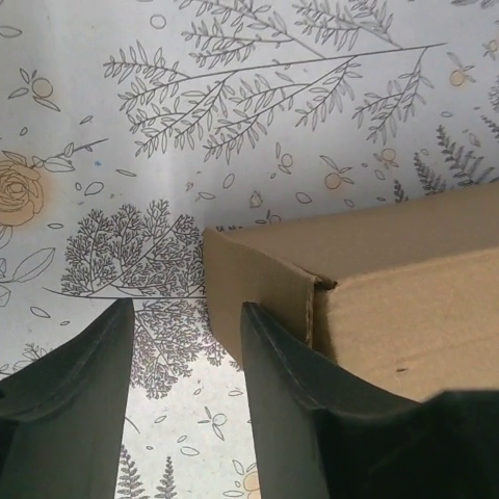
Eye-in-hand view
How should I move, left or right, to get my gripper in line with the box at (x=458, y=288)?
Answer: right
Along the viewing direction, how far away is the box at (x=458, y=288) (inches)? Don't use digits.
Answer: five inches
